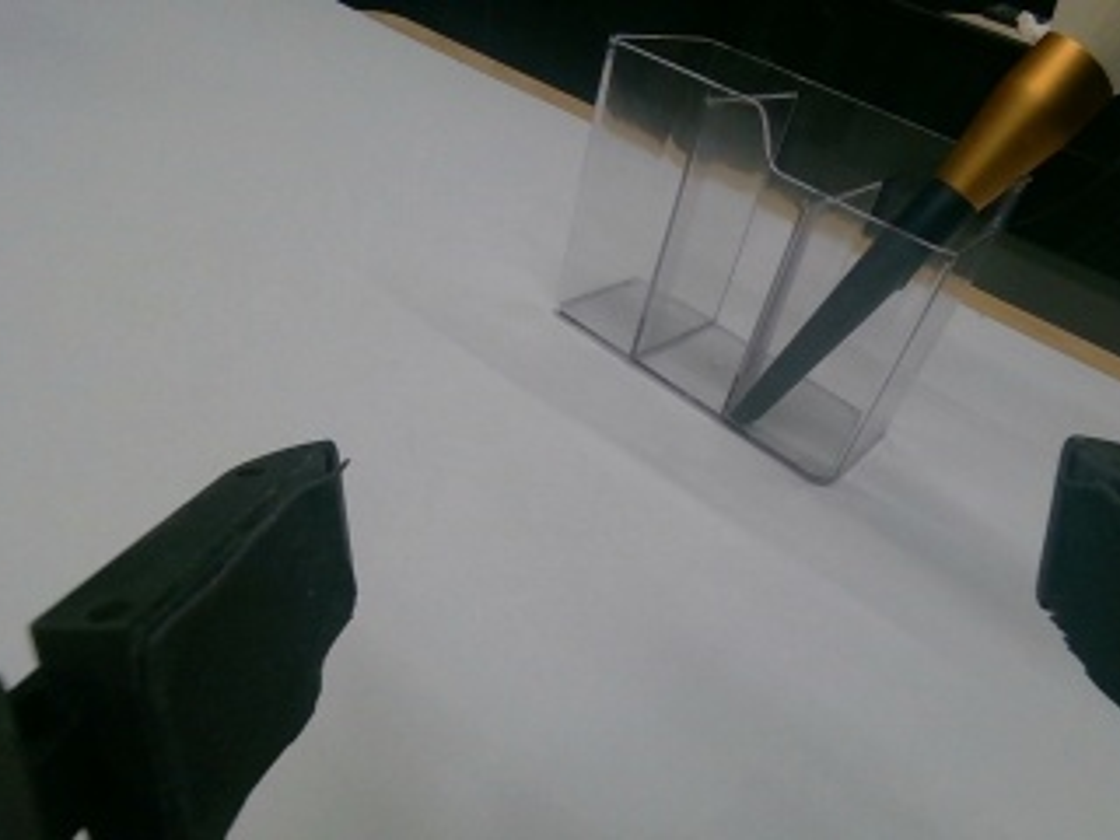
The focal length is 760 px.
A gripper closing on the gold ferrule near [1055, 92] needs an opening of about 25 mm.
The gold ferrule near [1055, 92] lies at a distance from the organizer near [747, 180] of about 87 mm.
